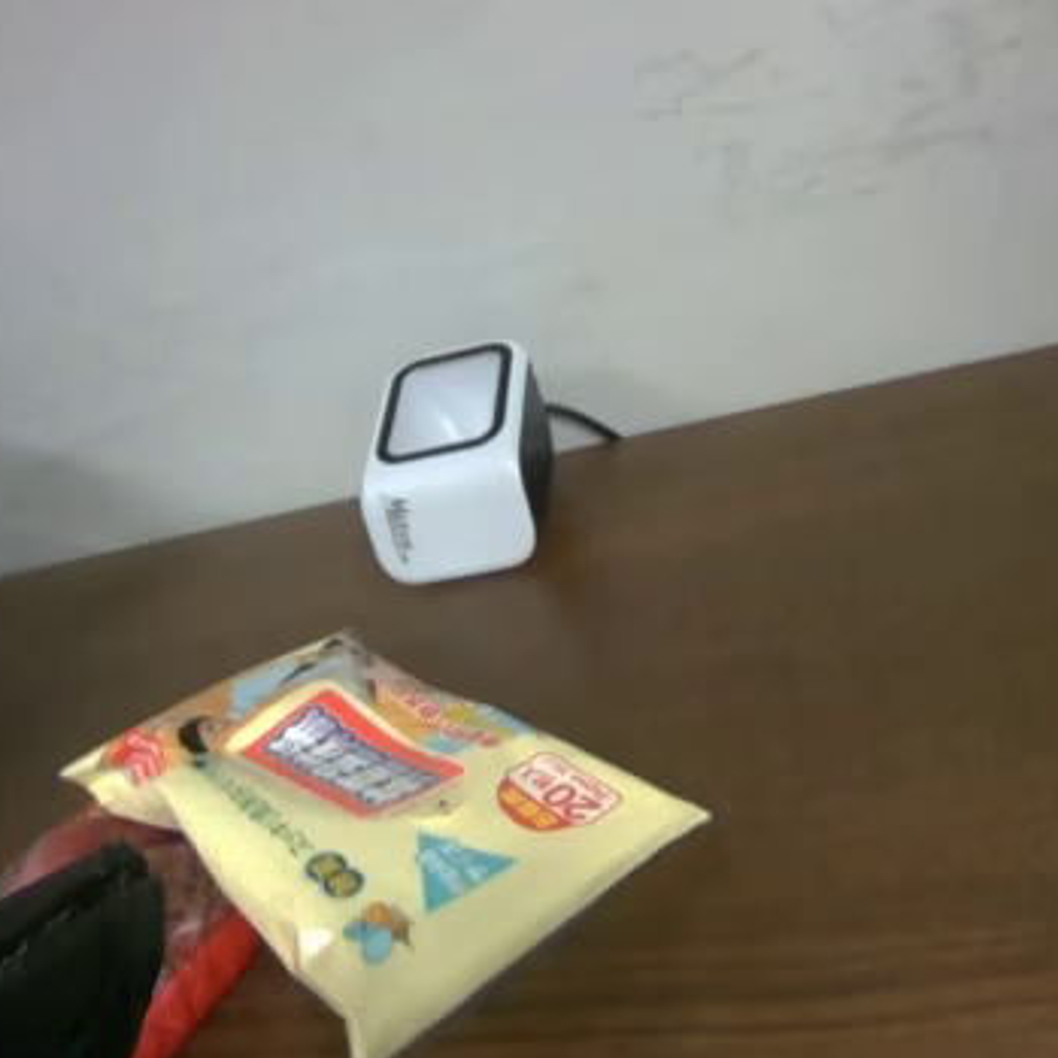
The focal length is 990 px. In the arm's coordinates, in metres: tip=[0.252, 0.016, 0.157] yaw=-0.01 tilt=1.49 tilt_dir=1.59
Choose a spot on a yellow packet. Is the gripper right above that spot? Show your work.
Yellow packet: pixel (407, 832)
Going straight down, the gripper lands: below the picture
Error right in the picture ≈ -0.106 m
Error up in the picture ≈ 0.155 m
Picture right, in the arm's axes = (cos(yaw), sin(yaw)) = (cos(-0.01), sin(-0.01)) = (1.000, -0.010)
Picture up, in the arm's axes = (-sin(yaw), cos(yaw)) = (0.010, 1.000)
Move = error right · picture right + error up · picture up = -0.106 · (1.000, -0.010) + 0.155 · (0.010, 1.000) = (-0.104, 0.156) m
Target = tip + move = (0.252, 0.016) + (-0.104, 0.156) = (0.148, 0.172) m
Distance to move = √((-0.104)² + 0.156²) = 0.187 m
Lined up (within 0.02 m)? 0.187 ≥ 0.02, so no
